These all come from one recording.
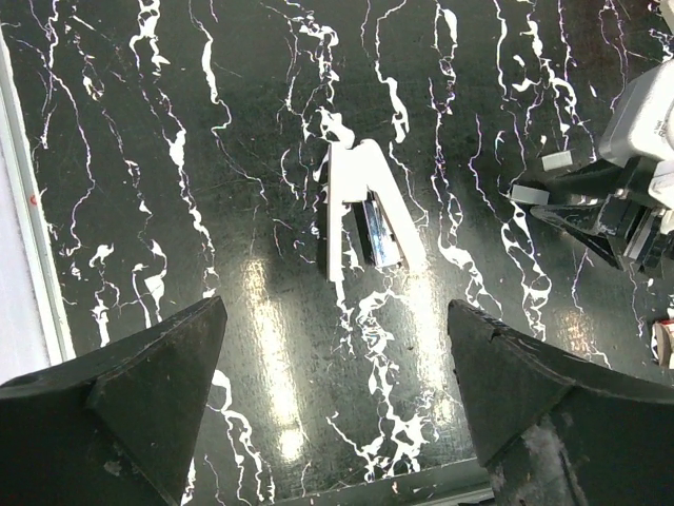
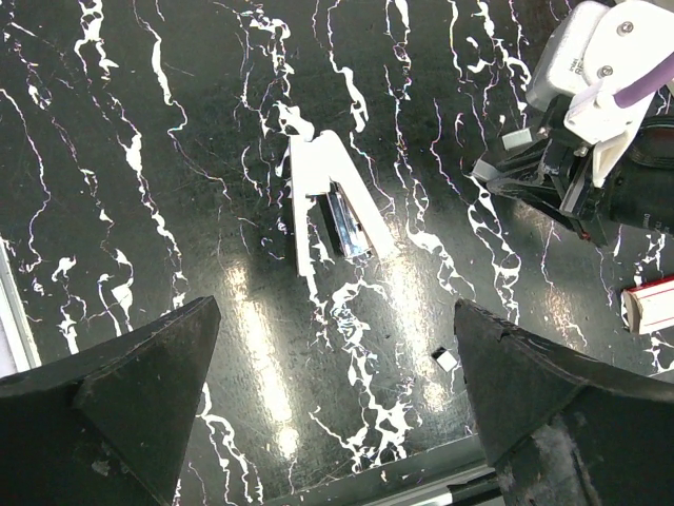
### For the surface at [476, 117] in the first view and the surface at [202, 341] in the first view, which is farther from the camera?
the surface at [476, 117] in the first view

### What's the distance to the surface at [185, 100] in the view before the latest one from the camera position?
32.0 centimeters

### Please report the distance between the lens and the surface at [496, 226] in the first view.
34.3 centimeters

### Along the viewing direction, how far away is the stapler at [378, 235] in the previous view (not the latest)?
31.4 centimeters

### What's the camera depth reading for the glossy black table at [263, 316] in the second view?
33.1 centimeters

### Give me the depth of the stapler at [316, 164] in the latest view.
30.2 centimeters

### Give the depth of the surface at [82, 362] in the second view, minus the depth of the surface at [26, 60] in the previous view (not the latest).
-22.3 centimeters

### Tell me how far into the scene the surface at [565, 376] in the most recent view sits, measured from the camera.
7.9 centimeters

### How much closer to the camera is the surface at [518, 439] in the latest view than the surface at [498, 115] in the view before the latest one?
24.1 centimeters

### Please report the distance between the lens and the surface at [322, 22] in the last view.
32.5 centimeters

